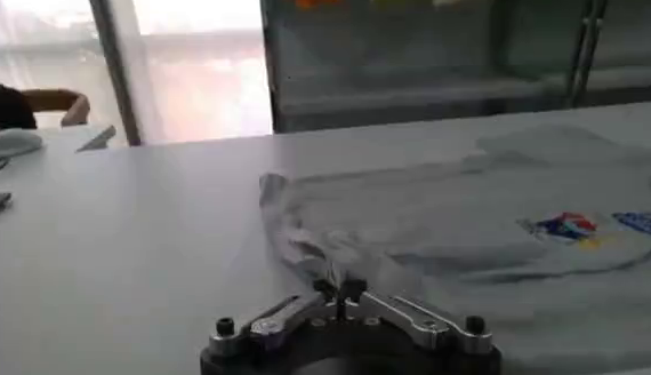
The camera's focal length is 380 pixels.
### I'd like the distance from the camera to the spot at (538, 46).
1.50 meters

### From the camera, how far is the spot at (509, 145)?
0.56 meters

### Looking at this photo, what's the depth of the spot at (85, 136)?
0.75 meters

### What is the depth value of the spot at (265, 277)?
0.32 meters

